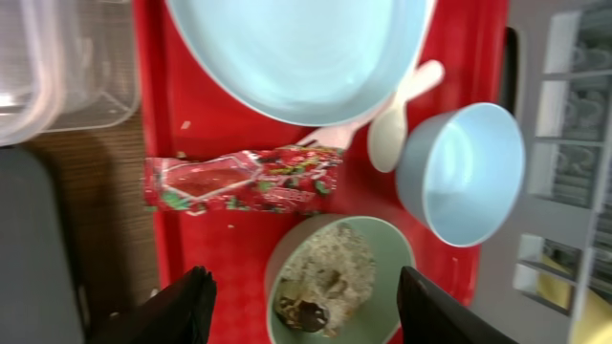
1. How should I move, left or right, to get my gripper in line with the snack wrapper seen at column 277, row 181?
left
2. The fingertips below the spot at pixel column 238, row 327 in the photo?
no
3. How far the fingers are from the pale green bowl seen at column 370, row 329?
7.4 inches
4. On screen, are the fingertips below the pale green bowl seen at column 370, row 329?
no
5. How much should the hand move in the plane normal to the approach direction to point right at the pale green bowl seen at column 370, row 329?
2.1 inches right, then 5.9 inches down
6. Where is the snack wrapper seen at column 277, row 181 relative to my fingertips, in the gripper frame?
0.8 inches left, then 1.2 inches down, then 4.9 inches forward
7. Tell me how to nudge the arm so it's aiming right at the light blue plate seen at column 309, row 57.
0.1 inches right, then 1.9 inches up
